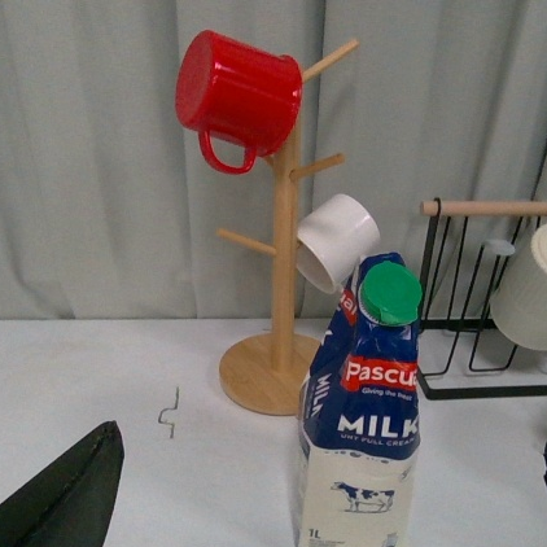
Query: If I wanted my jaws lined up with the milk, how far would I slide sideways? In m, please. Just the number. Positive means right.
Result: +0.036
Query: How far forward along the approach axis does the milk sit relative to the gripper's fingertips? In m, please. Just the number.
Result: 0.135
